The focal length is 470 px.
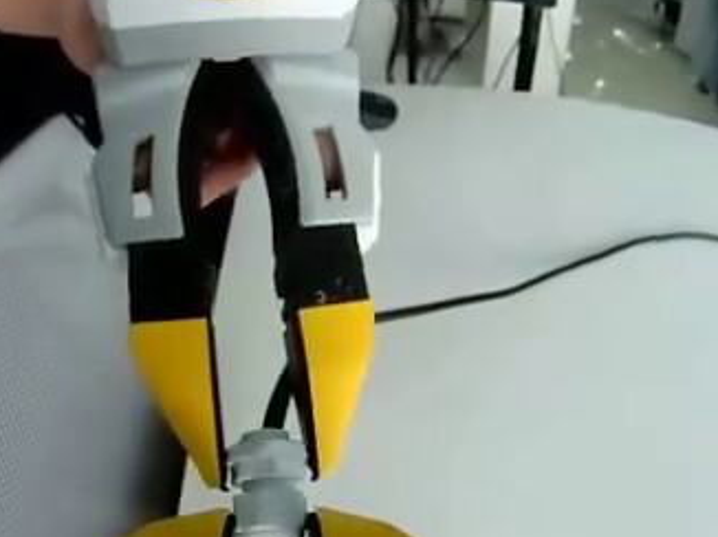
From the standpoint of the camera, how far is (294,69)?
138mm

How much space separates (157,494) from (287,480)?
0.21 m

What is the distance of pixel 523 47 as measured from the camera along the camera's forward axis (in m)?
0.69

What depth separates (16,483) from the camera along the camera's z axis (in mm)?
193

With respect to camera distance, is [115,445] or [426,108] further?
[426,108]

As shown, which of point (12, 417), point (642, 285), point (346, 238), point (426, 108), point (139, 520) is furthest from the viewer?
point (426, 108)

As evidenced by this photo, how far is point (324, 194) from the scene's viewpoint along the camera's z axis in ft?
0.43

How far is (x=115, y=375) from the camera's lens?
0.924 feet

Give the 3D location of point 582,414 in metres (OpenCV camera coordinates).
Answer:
(0.164, 0.099, 0.295)

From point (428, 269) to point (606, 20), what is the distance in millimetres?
4040

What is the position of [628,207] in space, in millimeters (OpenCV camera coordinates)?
(298, -66, 446)

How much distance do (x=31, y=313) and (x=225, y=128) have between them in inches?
7.54

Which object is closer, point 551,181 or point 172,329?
point 172,329

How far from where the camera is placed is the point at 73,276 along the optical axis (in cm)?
27.1

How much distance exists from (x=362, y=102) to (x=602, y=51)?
10.039 feet

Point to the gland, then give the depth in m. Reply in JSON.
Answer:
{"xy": [267, 487], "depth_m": 0.106}

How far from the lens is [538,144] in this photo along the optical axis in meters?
0.51

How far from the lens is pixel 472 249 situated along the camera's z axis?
0.39 meters
